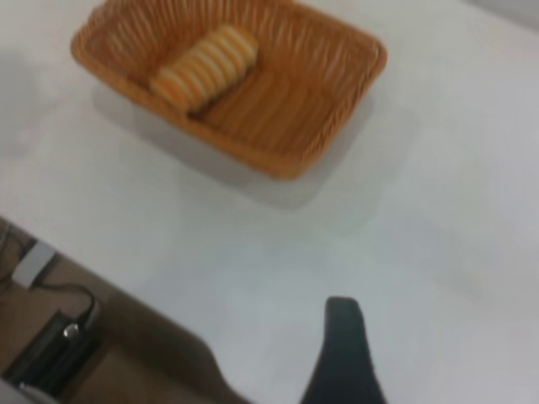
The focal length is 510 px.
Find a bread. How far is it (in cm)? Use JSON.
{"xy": [205, 65], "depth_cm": 57.0}
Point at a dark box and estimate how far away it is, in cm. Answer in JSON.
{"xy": [50, 347], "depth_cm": 122.4}
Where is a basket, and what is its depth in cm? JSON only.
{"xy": [282, 162], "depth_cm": 47.0}
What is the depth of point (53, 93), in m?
0.61
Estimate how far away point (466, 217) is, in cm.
55.4
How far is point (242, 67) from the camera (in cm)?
60.0
